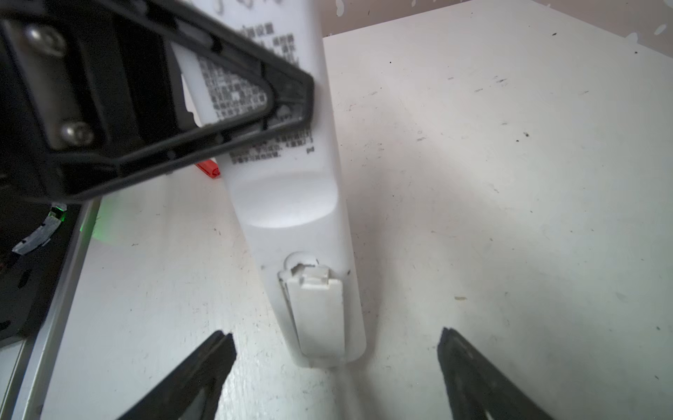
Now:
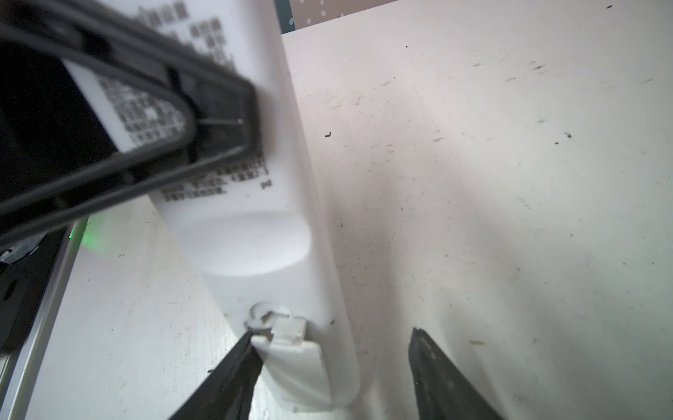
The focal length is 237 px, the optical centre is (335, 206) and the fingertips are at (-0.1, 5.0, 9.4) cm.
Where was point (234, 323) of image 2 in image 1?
[269, 275]
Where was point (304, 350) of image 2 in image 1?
[330, 287]
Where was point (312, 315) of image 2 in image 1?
[334, 265]
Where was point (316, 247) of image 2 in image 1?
[341, 204]
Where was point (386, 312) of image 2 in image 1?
[384, 279]
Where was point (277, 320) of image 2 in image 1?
[305, 269]
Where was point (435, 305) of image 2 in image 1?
[425, 271]
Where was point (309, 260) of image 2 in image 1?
[335, 213]
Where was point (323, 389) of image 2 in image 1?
[339, 335]
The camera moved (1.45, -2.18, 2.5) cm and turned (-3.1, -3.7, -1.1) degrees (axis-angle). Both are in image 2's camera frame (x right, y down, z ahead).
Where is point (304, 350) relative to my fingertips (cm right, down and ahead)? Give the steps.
Match in image 1: (330, 287)
Lens distortion: small
Corrected for the turn = (330, 287) rotated by (3.1, 3.7, 1.1) degrees = (344, 273)
Disparity in y = 273 - 350 = -77 px
Pixels from centre = 273 - 206 = 67 px
Depth = (focal length × move down - pixels from centre × move ahead) / disparity = (237 × (-2.18) - 67 × 2.5) / (-77) = (-516.66 - 167.5) / (-77) = -684.16 / (-77) = 8.9 cm
Right of the camera ≈ -1.2 cm
Down from the camera ≈ 5.1 cm
From the fingertips = (right, down, depth) - fingertips = (-1.2, 5.1, 8.9) - (-0.1, 5.0, 9.4) = (-1.1, 0.1, -0.5) cm
Between the fingers? yes
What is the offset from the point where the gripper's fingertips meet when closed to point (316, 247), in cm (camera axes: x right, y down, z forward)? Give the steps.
Match in image 1: (341, 204)
Lens distortion: small
Corrected for the turn = (341, 204) rotated by (3.1, 3.7, 1.1) degrees = (357, 191)
Disparity in y = 191 - 247 = -56 px
Pixels from centre = 191 - 206 = -15 px
Depth = (focal length × move down - pixels from centre × move ahead) / disparity = (237 × (-2.18) - (-15) × 2.5) / (-56) = (-516.66 - (-37.5)) / (-56) = -479.16 / (-56) = 8.6 cm
Right of the camera = (x - centre x) × depth / focal length = (316 - 335) × 8.6 / 237 = -0.7 cm
Down from the camera = (y - centre y) × depth / focal length = (247 - 206) × 8.6 / 237 = 1.5 cm
From the fingertips = (right, down, depth) - fingertips = (-0.7, 1.5, 8.6) - (-0.1, 5.0, 9.4) = (-0.6, -3.5, -0.8) cm
Between the fingers? no
